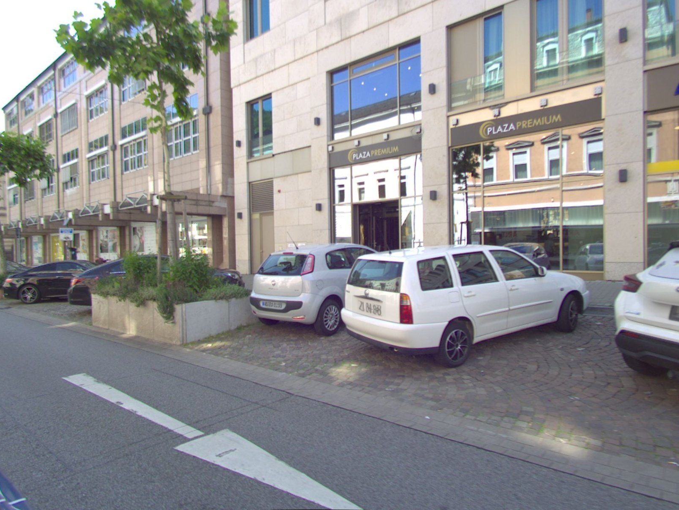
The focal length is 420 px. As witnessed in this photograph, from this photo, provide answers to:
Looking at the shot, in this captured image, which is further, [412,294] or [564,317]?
[564,317]

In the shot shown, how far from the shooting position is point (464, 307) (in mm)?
5292

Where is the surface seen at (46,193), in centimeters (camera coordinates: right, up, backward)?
(-2624, 537, -3656)

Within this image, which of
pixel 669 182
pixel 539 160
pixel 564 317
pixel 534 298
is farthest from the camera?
pixel 539 160

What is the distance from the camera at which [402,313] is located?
5050mm

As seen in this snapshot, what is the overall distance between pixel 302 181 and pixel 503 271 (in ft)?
40.8

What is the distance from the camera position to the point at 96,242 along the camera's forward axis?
30.7m

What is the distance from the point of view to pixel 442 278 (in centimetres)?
556

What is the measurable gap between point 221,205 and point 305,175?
5.45 meters

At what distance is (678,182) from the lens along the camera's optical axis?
1318cm

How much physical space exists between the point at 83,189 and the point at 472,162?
90.1ft

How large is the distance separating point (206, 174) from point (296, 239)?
6.80 metres

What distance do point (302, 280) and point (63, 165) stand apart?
1399 inches

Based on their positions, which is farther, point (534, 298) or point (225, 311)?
point (225, 311)

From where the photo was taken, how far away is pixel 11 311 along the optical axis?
13282 millimetres

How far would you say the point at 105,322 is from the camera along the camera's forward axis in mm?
8833

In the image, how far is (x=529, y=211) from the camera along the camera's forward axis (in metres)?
35.2

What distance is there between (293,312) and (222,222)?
628 inches

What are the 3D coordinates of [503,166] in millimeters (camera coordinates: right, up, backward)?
(13533, 7078, -35667)

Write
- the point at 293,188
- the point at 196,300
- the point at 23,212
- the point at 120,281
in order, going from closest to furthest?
1. the point at 196,300
2. the point at 120,281
3. the point at 293,188
4. the point at 23,212

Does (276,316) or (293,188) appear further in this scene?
(293,188)

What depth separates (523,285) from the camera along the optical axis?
19.5 feet

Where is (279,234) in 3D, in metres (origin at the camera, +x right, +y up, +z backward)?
(-2.60, 0.88, -18.24)
